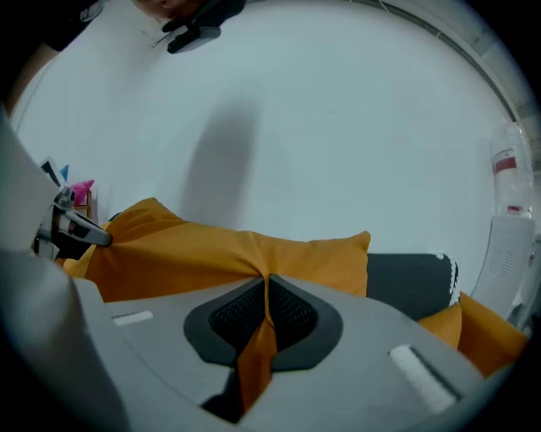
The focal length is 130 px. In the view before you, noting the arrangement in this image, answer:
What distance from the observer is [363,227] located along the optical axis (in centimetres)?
28.9

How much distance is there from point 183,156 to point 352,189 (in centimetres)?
58.0

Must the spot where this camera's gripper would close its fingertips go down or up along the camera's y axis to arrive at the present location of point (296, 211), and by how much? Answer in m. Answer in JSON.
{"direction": "up", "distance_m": 0.059}

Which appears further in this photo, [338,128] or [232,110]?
[232,110]

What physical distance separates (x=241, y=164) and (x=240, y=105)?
22.2cm

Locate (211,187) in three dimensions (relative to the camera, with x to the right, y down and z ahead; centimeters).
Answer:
(-19.1, -8.3, 38.5)

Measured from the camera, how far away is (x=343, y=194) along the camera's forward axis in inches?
11.72

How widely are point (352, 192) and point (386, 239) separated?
163 millimetres

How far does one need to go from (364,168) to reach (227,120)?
1.455 feet

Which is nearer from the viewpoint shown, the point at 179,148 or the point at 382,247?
the point at 382,247

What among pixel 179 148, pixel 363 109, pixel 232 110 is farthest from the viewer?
pixel 179 148

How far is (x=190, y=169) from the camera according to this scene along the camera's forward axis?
0.405 metres

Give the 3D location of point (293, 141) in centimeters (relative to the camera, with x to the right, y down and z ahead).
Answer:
(6.1, -19.7, 31.8)

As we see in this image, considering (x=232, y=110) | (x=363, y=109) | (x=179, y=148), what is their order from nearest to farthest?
(x=363, y=109) → (x=232, y=110) → (x=179, y=148)

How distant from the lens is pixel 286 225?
0.335m

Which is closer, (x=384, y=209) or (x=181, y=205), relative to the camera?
(x=384, y=209)

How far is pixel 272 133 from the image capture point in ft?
1.084

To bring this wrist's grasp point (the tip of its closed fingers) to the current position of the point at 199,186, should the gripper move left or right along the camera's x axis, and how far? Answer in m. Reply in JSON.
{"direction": "left", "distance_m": 0.235}

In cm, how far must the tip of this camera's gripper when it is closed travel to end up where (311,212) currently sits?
24.6

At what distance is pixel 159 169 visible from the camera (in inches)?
17.97

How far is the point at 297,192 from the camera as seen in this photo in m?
0.324

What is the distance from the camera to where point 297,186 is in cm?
32.4

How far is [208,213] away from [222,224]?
6.5 centimetres

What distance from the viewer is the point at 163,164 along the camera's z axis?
447 mm

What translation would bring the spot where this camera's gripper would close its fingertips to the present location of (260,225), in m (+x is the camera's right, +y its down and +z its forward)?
(-0.022, -0.019, 0.244)

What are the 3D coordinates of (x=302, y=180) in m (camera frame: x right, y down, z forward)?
(0.080, -0.087, 0.320)

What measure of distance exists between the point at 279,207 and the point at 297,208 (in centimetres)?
4.9
